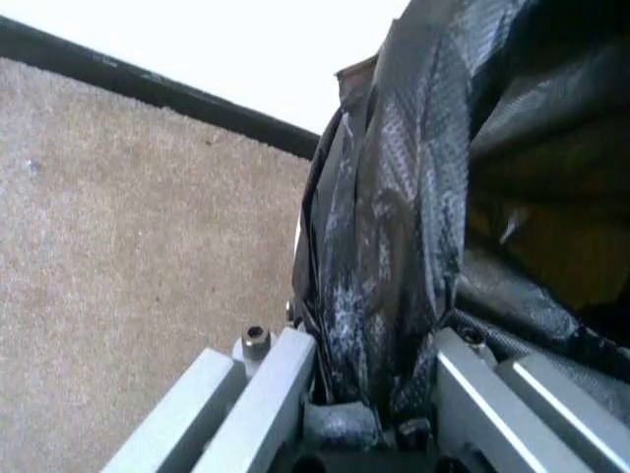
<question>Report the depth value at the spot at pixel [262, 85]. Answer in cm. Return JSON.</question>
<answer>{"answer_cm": 50.9}</answer>
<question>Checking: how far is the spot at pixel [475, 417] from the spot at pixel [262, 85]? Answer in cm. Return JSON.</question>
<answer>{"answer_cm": 50.3}</answer>
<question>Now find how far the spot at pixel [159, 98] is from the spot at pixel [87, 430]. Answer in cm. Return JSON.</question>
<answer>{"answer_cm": 37.8}</answer>
